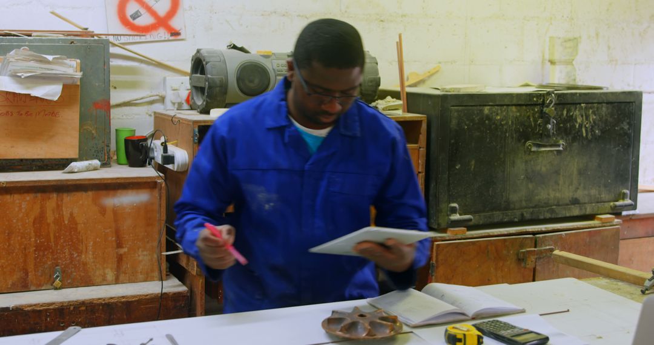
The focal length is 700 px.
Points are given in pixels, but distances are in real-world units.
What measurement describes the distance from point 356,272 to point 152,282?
116cm

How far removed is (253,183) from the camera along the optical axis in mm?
1612

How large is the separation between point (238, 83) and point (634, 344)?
185 centimetres

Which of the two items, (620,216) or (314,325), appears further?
(620,216)

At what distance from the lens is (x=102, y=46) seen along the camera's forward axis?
2623 mm

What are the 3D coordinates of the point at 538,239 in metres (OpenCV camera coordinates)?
(0.92, 0.29, 3.04)

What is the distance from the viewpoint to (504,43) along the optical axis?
12.1ft

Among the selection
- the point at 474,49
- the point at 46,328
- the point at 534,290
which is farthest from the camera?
the point at 474,49

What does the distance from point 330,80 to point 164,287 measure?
4.48ft

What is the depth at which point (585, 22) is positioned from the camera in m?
3.86

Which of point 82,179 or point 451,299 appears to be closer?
point 451,299

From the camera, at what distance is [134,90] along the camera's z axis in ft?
9.86

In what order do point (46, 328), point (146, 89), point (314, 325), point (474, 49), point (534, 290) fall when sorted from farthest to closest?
point (474, 49), point (146, 89), point (46, 328), point (534, 290), point (314, 325)

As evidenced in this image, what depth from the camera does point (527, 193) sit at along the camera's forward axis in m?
3.03

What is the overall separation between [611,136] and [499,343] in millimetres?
2020

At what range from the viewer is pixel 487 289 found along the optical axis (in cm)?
186

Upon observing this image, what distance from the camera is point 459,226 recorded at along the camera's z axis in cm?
293

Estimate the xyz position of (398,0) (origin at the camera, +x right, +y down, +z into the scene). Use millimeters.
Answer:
(347, -841, 3408)

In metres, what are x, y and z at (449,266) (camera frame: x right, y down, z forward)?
(0.51, 0.39, 2.90)

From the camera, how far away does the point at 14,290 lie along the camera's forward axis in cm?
244

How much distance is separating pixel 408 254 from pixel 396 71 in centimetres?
203

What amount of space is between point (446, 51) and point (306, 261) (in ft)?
7.23

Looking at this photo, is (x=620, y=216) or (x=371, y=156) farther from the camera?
(x=620, y=216)
